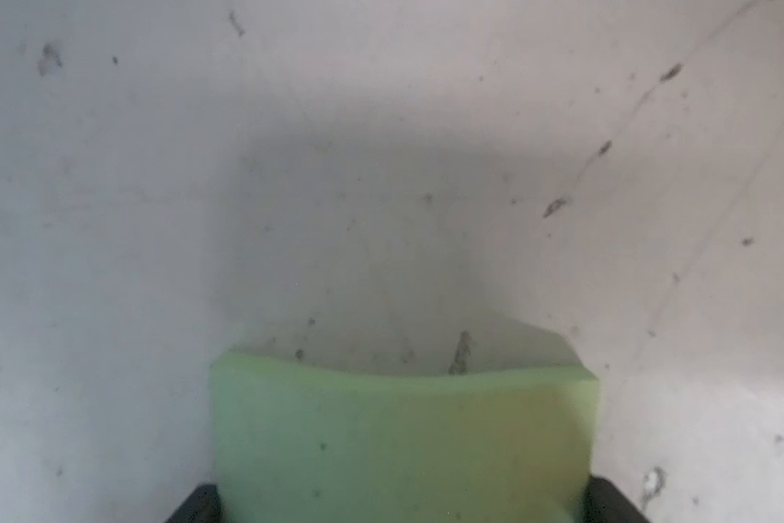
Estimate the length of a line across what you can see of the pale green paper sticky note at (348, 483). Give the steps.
Actual size ≈ 6.4 cm
Edge pixels: (218, 483), (586, 483)
Size in the image = 586 − 218 = 368 px
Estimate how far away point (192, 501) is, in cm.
8.7
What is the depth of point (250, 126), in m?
0.09
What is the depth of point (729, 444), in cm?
9.4
